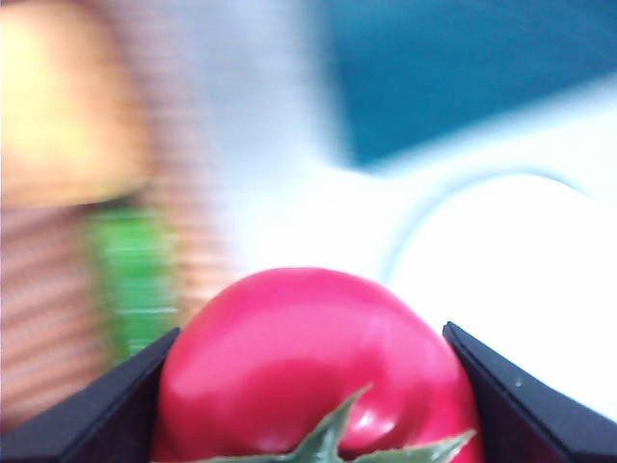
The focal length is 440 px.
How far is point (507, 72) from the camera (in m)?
0.305
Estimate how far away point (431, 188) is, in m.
0.306
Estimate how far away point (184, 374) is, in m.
0.084
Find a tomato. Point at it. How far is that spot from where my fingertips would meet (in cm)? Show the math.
Where the fingertips would meet: at (319, 337), depth: about 12.3 cm
Tomato: at (290, 340), depth: about 8.1 cm
Ahead = object depth - fingertip depth = 8.1 - 12.3 = -4.2 cm
Right of the fingertips: about -0.6 cm
Down from the fingertips: about -1.0 cm
Total distance = sqrt(ahead^2 + right^2 + down^2) = sqrt((-4.2)^2 + (-0.6)^2 + (-1.0)^2) = 4.4 cm
